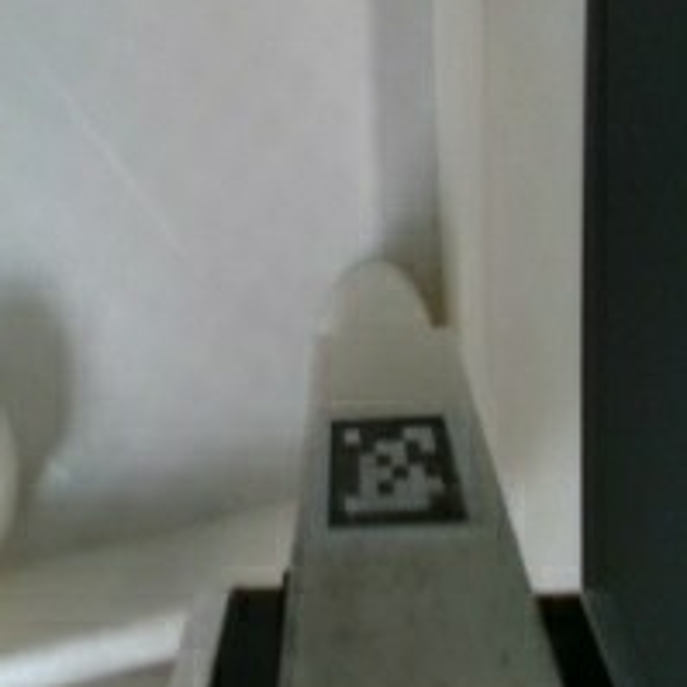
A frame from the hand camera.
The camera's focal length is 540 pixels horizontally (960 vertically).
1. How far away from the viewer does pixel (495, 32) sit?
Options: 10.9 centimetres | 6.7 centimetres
10.9 centimetres
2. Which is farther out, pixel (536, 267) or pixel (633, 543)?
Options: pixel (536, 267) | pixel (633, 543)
pixel (633, 543)
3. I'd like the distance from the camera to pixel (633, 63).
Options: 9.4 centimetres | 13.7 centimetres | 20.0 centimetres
13.7 centimetres
